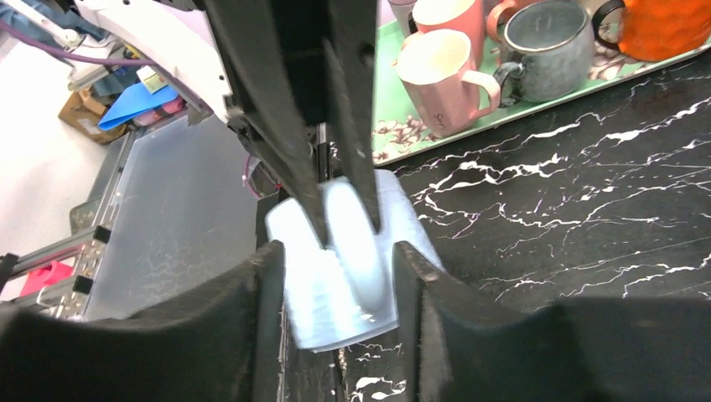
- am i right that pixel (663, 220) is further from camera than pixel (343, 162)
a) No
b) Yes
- b
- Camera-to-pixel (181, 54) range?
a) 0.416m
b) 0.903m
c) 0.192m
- a
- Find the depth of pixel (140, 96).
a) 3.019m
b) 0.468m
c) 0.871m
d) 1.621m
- c
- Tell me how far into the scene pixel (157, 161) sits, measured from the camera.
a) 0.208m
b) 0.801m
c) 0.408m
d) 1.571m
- b
